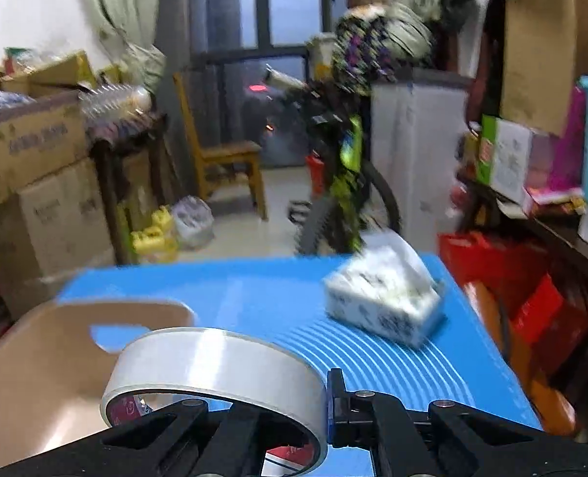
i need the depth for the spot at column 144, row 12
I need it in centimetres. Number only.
153.9
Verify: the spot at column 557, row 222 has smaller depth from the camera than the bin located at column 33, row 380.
no
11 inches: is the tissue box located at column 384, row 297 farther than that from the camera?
yes
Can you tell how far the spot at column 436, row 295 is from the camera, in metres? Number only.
0.399
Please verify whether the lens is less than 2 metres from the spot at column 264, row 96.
no
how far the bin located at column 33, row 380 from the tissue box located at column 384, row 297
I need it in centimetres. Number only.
39.9
